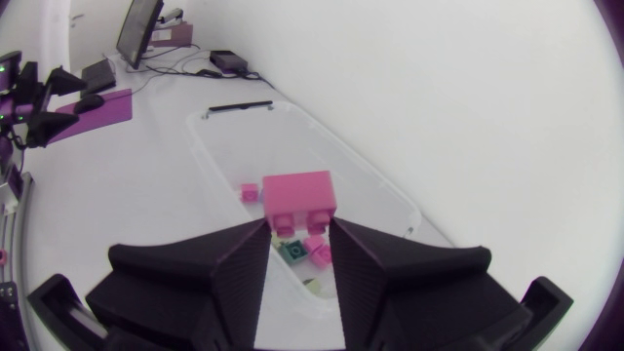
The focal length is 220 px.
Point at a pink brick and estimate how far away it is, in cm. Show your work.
Pixel: (299, 198)
Edge pixels: (264, 207), (335, 201)
Size in pixels = √((335 − 264)² + (207 − 201)²) = 71 px
True size ≈ 3.0 cm
Depth = focal length × true size ÷ size in pixels = 220 × 3.0 ÷ 71 = 9.3 cm
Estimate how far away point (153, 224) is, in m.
0.302
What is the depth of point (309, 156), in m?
0.352
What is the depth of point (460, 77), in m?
0.373
